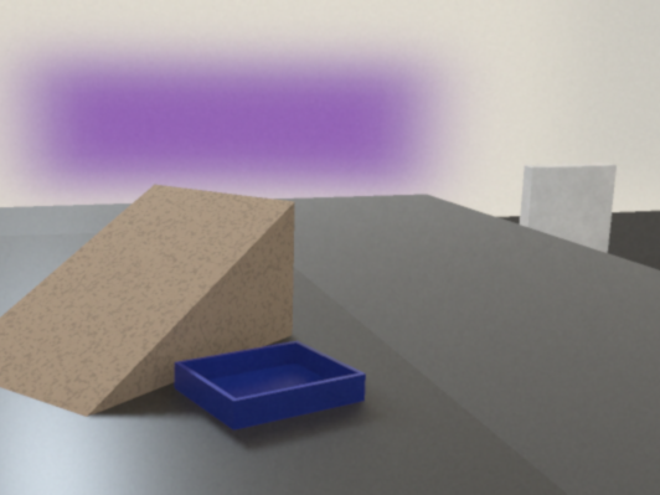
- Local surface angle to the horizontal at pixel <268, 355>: 90 degrees
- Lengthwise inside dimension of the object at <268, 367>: 8 centimeters
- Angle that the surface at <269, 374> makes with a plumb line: 88 degrees
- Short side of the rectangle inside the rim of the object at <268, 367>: 6 centimeters
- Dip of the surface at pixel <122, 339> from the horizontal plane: 26 degrees
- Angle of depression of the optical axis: 12 degrees
